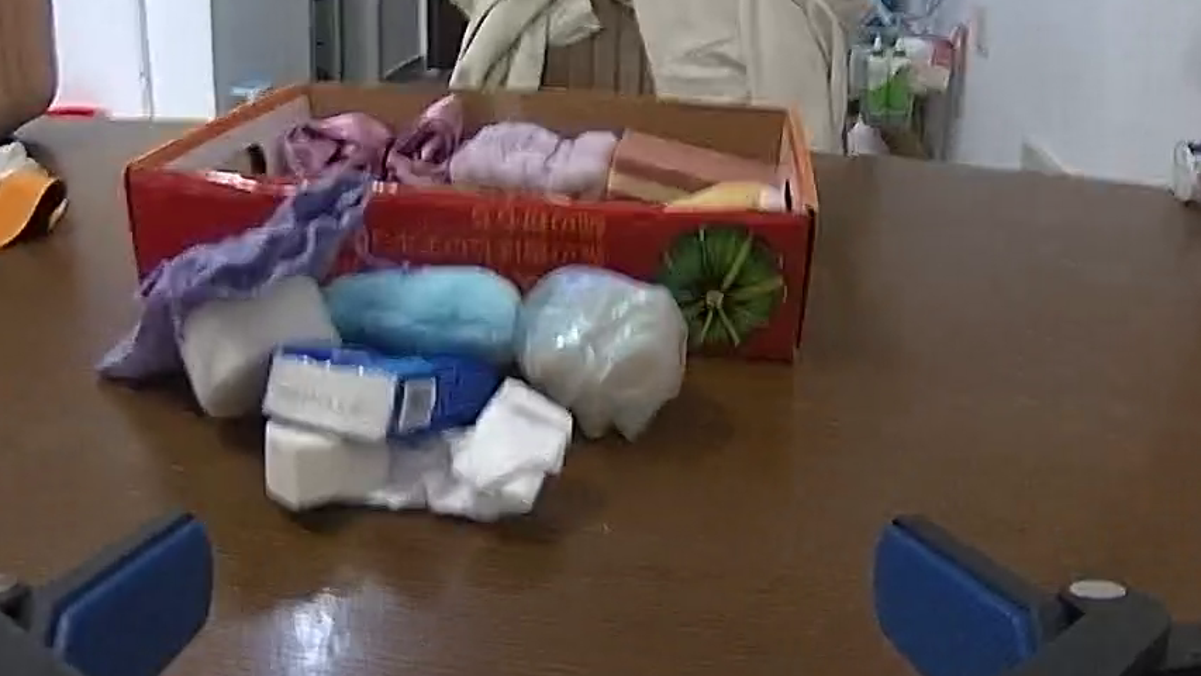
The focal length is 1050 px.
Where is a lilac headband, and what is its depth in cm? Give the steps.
Position in the image: (538, 154)
Endpoints: (458, 149), (611, 168)
Size in pixels = sqrt((611 - 458)^2 + (168 - 149)^2) = 154 px
True size: about 9.3 cm
Distance = focal length * true size / size in pixels = 1050 * 9.3 / 154 = 63.4 cm
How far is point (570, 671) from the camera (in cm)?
27.3
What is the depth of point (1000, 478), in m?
0.36
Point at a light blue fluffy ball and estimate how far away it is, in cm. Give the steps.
Position in the image: (425, 309)
Endpoints: (324, 292), (521, 324)
Size in pixels = sqrt((521 - 324)^2 + (324 - 292)^2) = 200 px
True size: about 7.7 cm
Distance = focal length * true size / size in pixels = 1050 * 7.7 / 200 = 40.4 cm
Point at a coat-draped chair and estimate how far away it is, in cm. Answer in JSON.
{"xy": [686, 6], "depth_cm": 127.1}
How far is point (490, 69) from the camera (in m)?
1.30
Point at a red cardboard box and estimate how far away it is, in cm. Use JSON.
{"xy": [489, 231], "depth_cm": 45.1}
